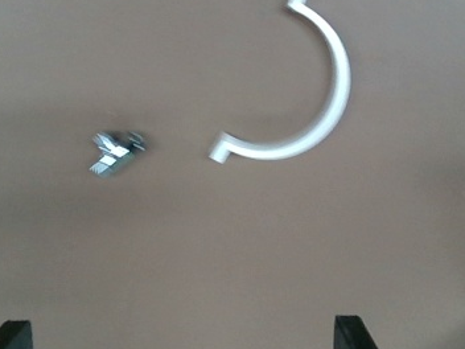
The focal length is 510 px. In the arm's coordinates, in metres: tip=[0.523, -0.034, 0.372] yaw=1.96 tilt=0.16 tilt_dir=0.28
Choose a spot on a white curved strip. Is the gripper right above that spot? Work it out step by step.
White curved strip: at (227, 144)
Going straight down, the gripper lands at: (214, 106)
Offset right in the picture ≈ 0.013 m
Offset up in the picture ≈ -0.037 m
Picture right, in the arm's axes = (cos(yaw), sin(yaw)) = (cos(1.96), sin(1.96)) = (-0.379, 0.925)
Picture up, in the arm's axes = (-sin(yaw), cos(yaw)) = (-0.925, -0.379)
Move = offset right × picture right + offset up × picture up = 0.013 × (-0.379, 0.925) + (-0.037) × (-0.925, -0.379) = (0.029, 0.026) m
Target = tip + move = (0.523, -0.034) + (0.029, 0.026) = (0.552, -0.008) m
Length of the move = √(0.029² + 0.026²) = 0.039 m
Lined up (within 0.02 m)? 0.039 ≥ 0.02, so no
